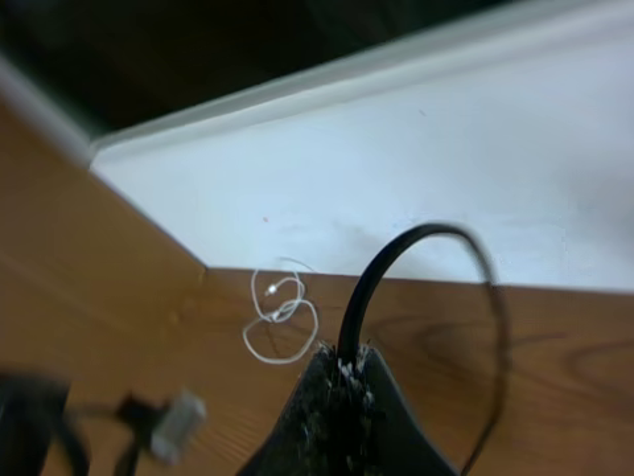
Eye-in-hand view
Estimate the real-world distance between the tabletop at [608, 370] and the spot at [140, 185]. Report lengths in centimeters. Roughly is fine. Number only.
82
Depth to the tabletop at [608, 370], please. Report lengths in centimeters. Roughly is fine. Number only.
48
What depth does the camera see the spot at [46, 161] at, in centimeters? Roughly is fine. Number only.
82
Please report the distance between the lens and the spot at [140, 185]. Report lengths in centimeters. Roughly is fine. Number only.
86
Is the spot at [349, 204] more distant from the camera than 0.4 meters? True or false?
True.
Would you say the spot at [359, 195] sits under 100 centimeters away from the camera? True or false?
True.
